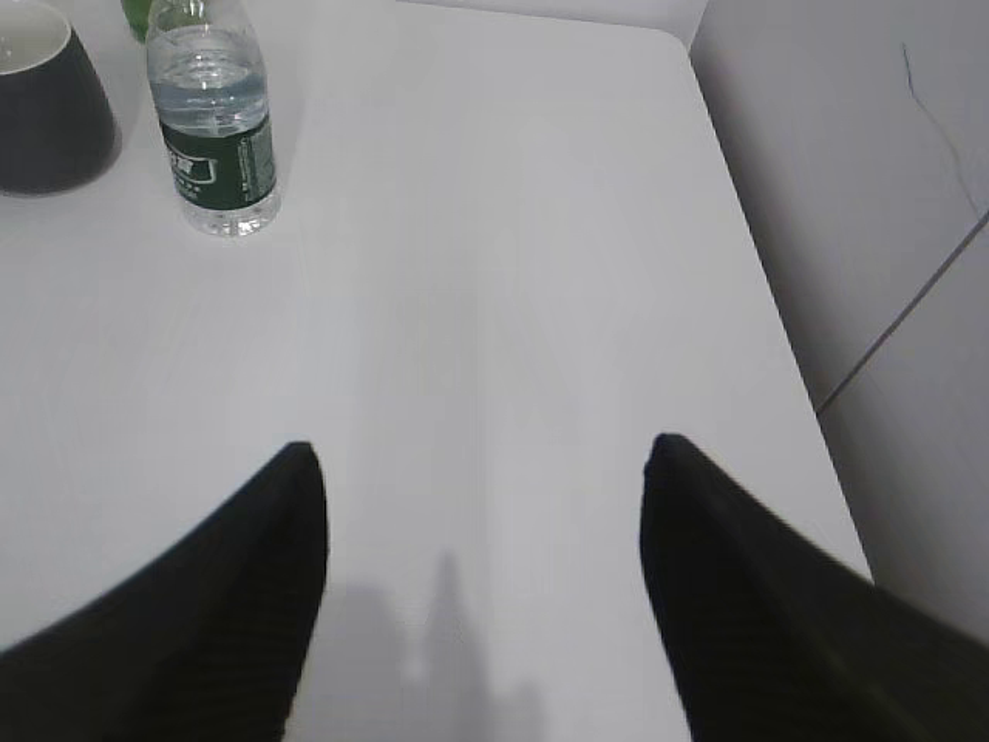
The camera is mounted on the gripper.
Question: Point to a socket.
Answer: I don't see the socket anywhere in the frame.

Question: Tell me how to nudge the arm so it's aiming right at the cestbon @ (214, 116).
Answer: 130 mm left, then 19 mm up

